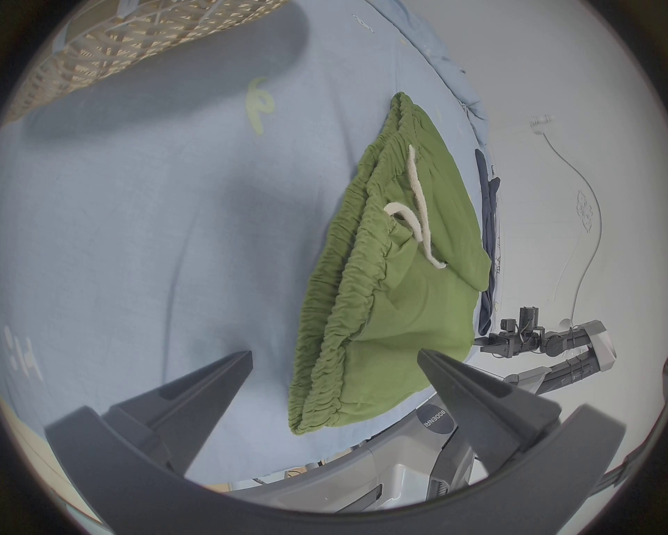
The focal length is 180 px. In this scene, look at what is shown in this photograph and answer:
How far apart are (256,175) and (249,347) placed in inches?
3.90

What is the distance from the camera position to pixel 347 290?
9.6 centimetres

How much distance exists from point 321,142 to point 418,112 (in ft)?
0.553

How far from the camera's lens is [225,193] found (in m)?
0.084

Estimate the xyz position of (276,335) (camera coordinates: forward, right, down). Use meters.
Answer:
(0.102, -0.035, 0.041)

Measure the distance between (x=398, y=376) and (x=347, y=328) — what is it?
84 millimetres

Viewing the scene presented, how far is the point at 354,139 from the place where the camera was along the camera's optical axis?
0.448 feet

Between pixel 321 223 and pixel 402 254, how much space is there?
5.9 cm

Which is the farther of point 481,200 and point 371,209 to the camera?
point 481,200

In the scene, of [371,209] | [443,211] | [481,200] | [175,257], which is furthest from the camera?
[481,200]

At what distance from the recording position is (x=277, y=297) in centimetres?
10.3

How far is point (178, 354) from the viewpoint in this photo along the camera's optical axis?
69 millimetres

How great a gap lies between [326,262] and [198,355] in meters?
0.088

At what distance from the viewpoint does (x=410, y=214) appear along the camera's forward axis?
0.118m

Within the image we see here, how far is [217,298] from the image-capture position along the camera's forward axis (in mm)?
83

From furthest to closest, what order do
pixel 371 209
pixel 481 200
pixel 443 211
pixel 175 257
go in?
pixel 481 200 > pixel 443 211 > pixel 371 209 > pixel 175 257

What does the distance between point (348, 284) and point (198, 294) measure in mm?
78

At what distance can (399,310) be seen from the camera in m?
0.120

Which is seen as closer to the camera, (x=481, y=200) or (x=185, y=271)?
(x=185, y=271)

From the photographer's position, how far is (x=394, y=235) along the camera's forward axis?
118 mm

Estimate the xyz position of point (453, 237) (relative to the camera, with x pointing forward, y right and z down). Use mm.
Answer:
(192, 142, -35)

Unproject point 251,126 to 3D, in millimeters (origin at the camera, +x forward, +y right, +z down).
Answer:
(87, -52, -87)
